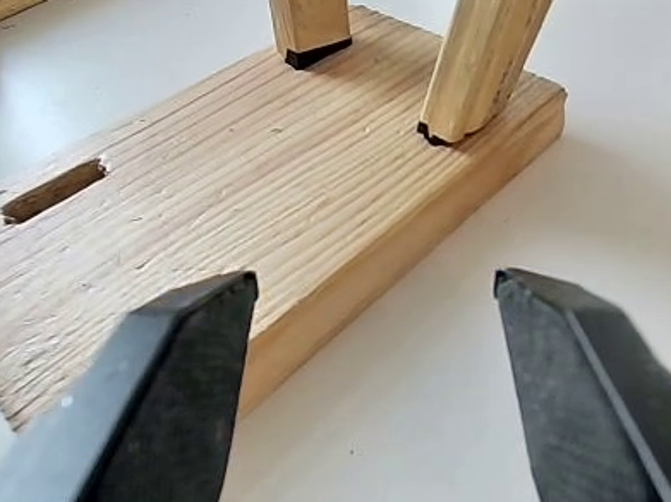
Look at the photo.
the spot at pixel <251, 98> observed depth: 9 inches
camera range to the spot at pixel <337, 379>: 7 inches
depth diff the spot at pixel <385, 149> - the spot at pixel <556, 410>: 5 inches
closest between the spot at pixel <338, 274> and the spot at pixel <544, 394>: The spot at pixel <544, 394>
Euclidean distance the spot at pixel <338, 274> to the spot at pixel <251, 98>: 4 inches
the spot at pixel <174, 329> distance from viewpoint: 3 inches
